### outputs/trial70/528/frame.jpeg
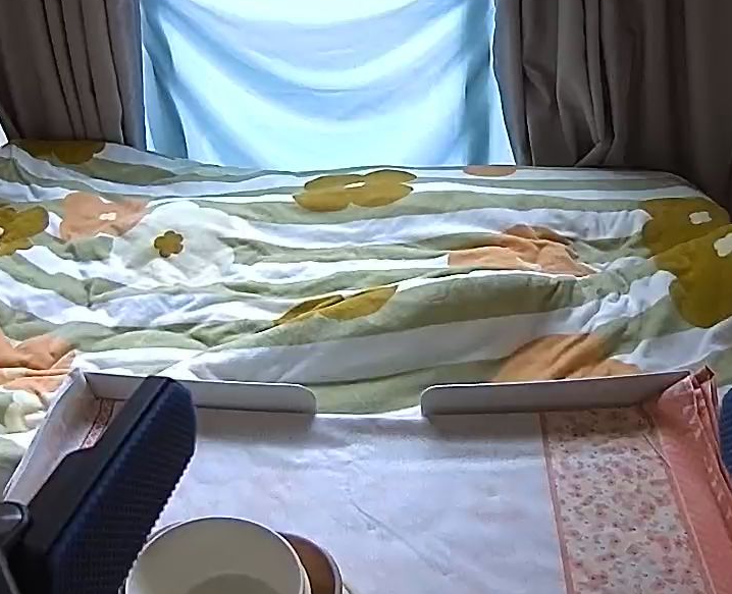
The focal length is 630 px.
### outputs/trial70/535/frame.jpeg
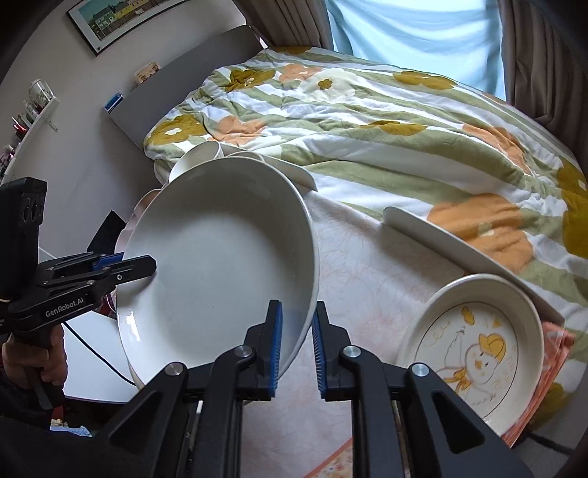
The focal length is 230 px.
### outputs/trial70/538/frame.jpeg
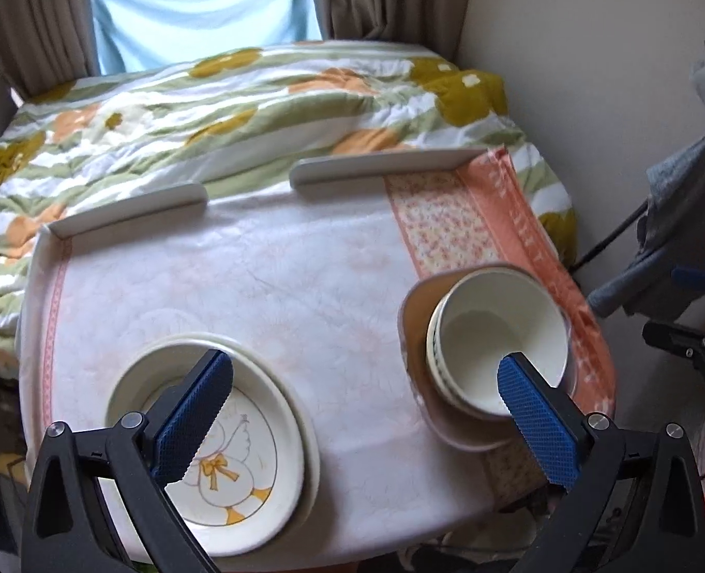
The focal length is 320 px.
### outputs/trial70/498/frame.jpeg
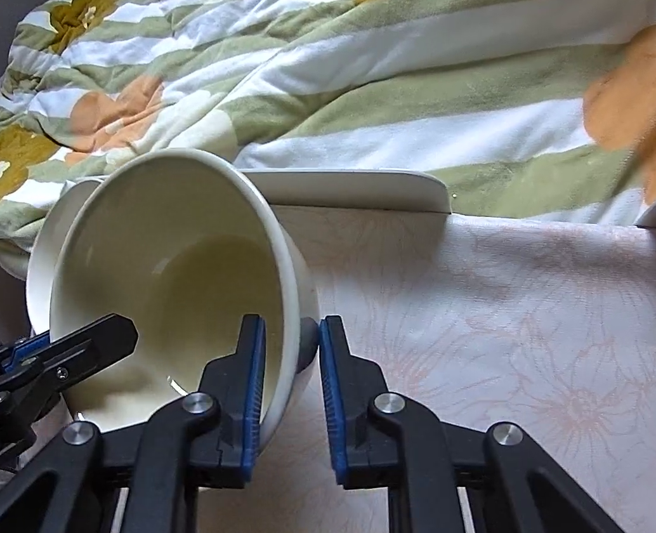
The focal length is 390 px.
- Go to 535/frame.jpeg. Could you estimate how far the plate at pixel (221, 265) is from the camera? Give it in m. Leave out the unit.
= 0.16
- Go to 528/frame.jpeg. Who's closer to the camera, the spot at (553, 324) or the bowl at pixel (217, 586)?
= bowl at pixel (217, 586)
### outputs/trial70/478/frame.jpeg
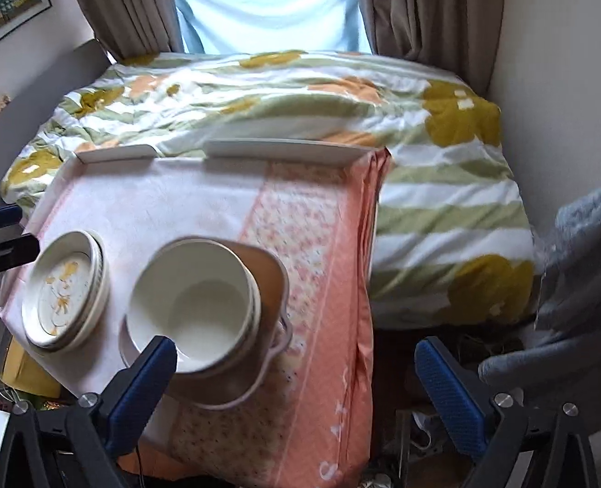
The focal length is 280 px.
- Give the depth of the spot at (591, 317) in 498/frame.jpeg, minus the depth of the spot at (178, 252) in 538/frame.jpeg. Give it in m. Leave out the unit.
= -0.17
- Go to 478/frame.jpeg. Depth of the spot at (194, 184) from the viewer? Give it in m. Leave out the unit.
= 0.40
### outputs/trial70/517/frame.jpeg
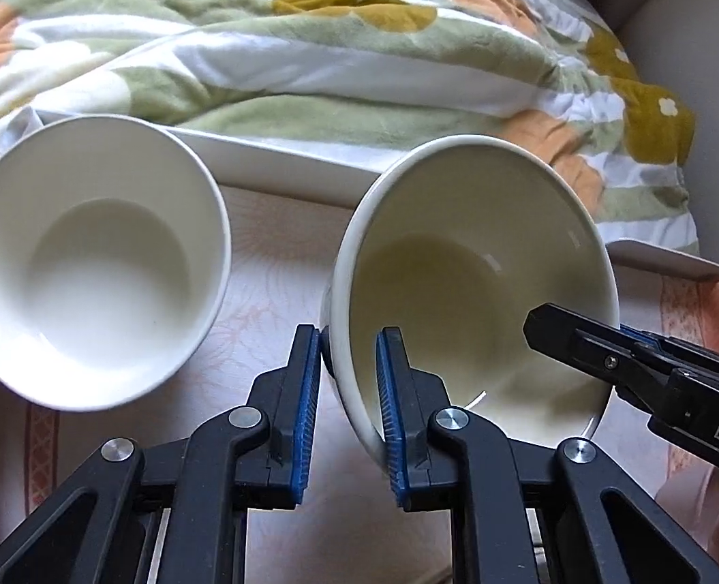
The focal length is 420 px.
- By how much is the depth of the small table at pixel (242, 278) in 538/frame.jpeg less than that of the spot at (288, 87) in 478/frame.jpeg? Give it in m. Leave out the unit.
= 0.56
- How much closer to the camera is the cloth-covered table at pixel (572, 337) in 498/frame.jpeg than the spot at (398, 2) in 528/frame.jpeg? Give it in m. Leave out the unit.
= 1.39
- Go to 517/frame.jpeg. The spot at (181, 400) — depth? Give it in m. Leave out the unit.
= 0.17
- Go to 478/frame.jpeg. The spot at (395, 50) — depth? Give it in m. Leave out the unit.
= 1.05
